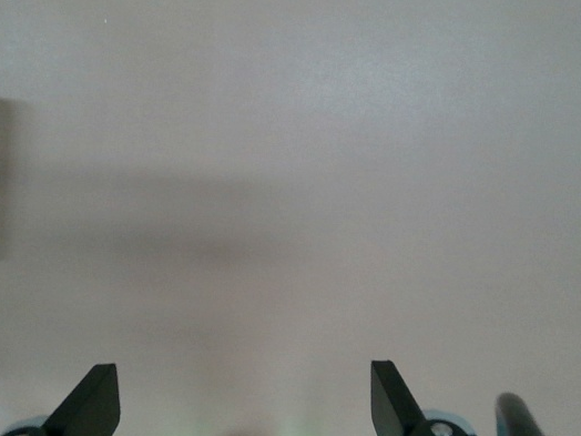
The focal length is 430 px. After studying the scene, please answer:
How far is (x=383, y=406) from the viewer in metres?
0.136

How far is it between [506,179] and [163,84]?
1.685 feet

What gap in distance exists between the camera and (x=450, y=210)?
0.642m

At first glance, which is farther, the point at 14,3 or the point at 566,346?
the point at 566,346

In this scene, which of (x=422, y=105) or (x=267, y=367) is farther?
(x=267, y=367)

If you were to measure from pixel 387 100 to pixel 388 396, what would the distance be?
1.769ft

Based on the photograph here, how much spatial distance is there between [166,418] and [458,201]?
1.959 feet

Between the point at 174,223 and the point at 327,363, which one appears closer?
the point at 174,223

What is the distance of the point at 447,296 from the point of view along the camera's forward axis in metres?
0.673

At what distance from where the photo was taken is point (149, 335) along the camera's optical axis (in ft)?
2.280

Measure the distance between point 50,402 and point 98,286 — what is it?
241 millimetres

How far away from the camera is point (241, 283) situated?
672 millimetres

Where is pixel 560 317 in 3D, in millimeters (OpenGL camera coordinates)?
(418, -154, -678)

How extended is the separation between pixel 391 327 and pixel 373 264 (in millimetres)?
110

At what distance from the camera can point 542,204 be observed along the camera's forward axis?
63.9 centimetres

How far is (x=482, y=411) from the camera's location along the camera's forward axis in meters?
0.716

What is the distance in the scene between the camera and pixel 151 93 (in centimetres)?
60.9

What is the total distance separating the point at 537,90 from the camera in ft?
1.978

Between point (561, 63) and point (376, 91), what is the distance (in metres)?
0.253

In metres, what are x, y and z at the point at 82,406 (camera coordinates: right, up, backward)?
(-0.059, -0.054, -0.120)

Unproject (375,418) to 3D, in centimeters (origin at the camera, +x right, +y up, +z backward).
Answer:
(2.8, -6.7, -14.4)
